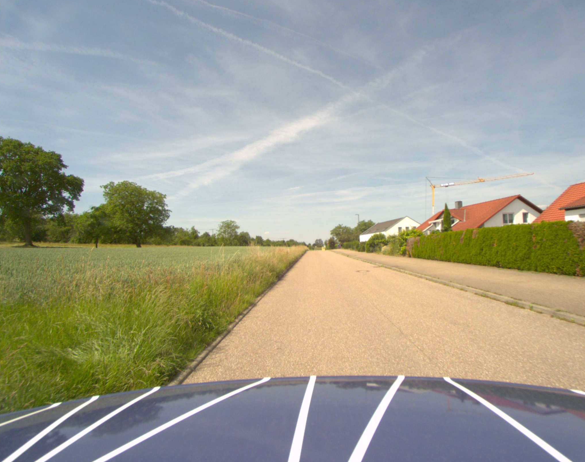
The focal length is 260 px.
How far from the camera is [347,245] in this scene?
194 feet

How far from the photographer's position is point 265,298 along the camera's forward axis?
8264 mm

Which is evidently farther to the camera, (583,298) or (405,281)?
(405,281)

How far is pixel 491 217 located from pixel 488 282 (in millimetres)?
23678

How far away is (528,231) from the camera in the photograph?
9.04 metres

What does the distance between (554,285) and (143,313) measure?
10339mm

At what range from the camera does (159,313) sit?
11.6 ft

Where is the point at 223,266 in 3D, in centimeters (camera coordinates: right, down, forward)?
(-229, 124, 909)

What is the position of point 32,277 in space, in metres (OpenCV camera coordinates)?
(-6.18, 1.16, 6.76)

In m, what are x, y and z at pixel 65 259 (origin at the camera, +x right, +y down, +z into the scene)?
(-9.72, 1.29, 12.13)

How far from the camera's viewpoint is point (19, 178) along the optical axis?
49.7 meters

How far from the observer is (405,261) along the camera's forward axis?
18.3 m

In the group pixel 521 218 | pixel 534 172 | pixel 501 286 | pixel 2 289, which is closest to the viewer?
pixel 2 289

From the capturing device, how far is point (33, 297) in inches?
199

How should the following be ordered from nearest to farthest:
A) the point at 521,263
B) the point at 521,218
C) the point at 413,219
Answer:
the point at 521,263, the point at 521,218, the point at 413,219

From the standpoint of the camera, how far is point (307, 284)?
35.3ft

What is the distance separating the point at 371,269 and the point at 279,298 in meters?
9.51

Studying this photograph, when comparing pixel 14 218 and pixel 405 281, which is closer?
pixel 405 281

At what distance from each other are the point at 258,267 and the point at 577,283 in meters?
10.1

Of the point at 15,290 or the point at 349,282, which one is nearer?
the point at 15,290

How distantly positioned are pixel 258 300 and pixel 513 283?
8107mm

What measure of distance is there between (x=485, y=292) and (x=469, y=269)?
5.41 m

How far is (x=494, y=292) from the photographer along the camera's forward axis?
267 inches
